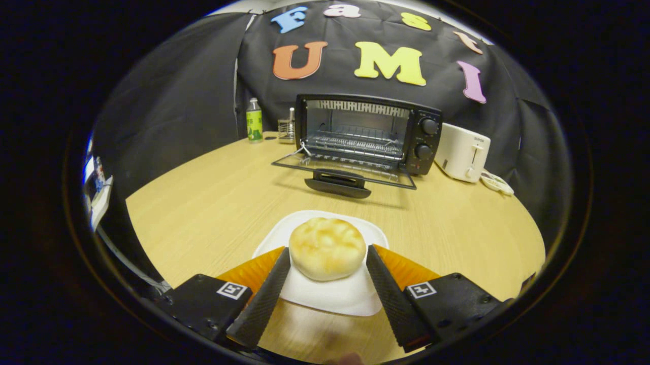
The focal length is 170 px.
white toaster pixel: (462,151)
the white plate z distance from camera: 11.9 cm.
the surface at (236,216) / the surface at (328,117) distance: 46.5 cm.
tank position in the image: Not found.
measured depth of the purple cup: Not in frame.
